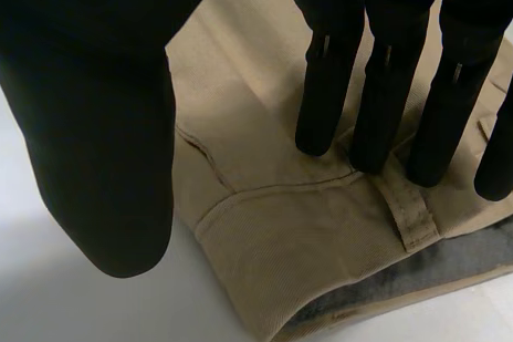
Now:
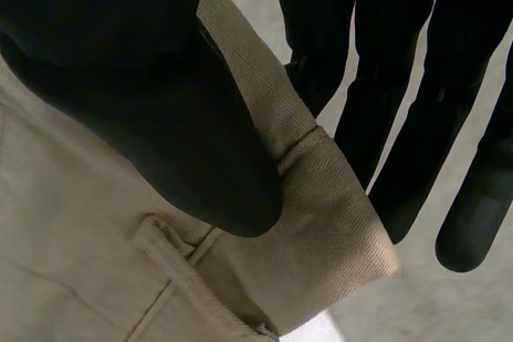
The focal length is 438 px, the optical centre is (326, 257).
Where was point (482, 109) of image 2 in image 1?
out of view
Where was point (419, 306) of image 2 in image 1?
out of view
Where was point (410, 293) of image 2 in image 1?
out of view
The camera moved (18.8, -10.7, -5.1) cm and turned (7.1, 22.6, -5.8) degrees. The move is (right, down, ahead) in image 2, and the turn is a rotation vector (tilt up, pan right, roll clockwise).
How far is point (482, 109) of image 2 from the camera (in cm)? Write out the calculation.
Match in image 1: out of view, so can't triangulate
Depth ≈ 65.4 cm
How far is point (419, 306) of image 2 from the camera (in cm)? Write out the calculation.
Match in image 1: out of view, so can't triangulate
Depth ≈ 72.8 cm
